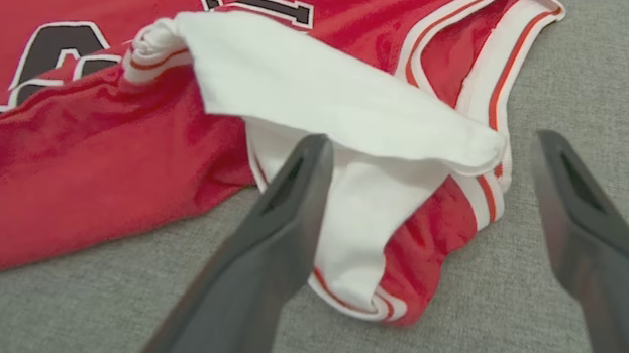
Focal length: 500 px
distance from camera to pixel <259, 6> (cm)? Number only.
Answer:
25.8
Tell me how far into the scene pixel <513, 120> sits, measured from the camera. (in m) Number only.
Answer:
0.218
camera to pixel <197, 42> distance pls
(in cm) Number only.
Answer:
17.5
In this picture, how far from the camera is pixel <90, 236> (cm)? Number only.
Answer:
20.8
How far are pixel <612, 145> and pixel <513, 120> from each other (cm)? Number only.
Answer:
4.5
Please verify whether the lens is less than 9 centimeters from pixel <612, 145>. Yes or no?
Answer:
no
